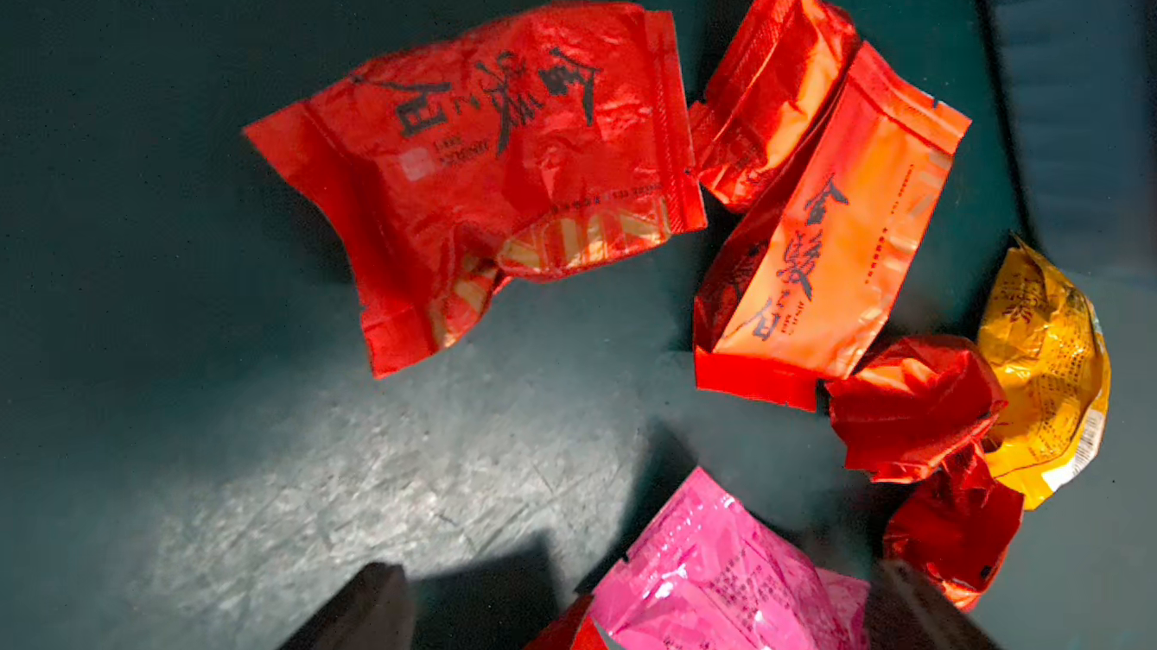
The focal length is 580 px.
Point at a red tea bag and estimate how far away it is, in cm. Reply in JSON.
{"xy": [496, 157], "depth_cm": 11.7}
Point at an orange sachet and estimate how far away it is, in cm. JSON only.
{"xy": [796, 298], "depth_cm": 16.4}
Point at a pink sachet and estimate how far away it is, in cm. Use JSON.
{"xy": [715, 603], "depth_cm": 17.3}
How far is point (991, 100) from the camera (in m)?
0.238
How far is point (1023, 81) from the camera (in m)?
0.212
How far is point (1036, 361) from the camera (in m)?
0.239
